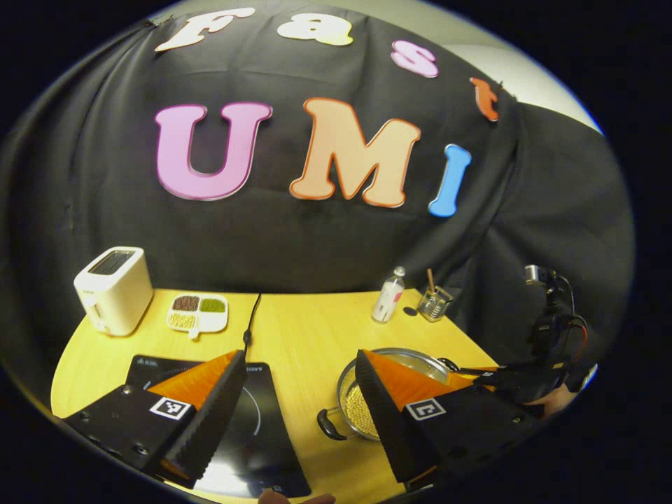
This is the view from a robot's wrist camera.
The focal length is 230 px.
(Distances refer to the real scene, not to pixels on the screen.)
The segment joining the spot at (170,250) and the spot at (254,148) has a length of 0.378 m.
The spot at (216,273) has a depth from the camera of 0.557 m.
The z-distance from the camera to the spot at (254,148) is 0.438 m.
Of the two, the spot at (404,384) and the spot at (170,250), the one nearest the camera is the spot at (404,384).
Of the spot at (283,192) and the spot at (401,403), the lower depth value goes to the spot at (401,403).
